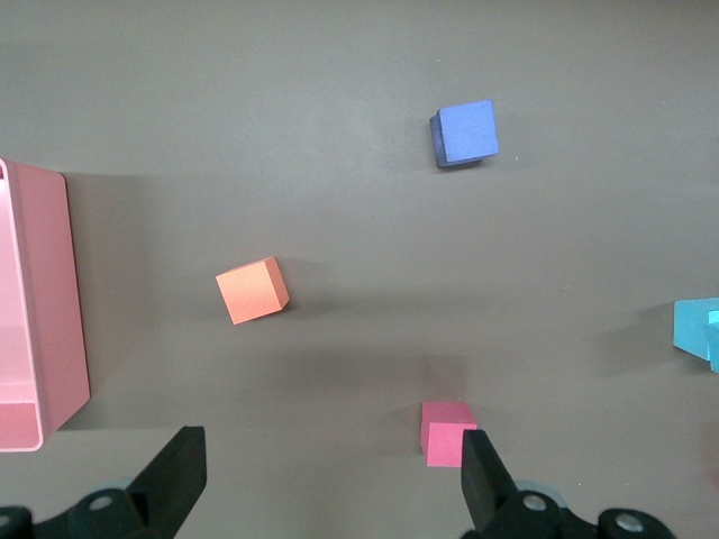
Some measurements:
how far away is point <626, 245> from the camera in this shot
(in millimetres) ~557 mm
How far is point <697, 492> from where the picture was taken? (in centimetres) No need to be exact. ~62 cm
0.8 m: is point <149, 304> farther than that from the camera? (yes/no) no
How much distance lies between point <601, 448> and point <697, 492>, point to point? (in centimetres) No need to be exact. ~16 cm
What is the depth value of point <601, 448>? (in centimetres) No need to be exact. ~60 cm
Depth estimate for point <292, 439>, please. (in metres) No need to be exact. ~0.59 m
